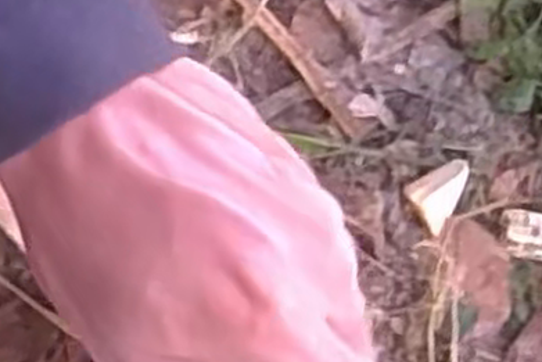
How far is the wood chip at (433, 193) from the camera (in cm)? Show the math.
Endpoints: (410, 206), (469, 165)
Physical size ≈ 3.5 cm
Size in pixels = √((469 - 410)² + (206 - 165)²) = 72 px
Focal length ≈ 1040 px
Distance = focal length · physical size / size in pixels = 1040 · 3.5 / 72 = 50.6 cm
